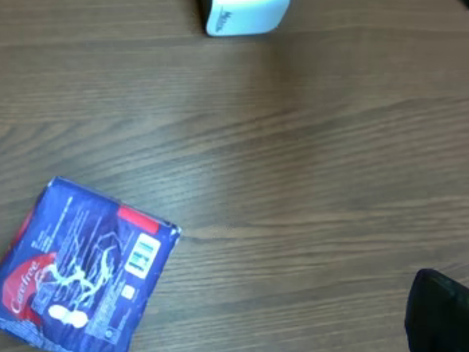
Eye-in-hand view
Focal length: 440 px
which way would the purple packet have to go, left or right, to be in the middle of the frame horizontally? right
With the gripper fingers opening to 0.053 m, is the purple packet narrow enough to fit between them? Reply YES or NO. NO
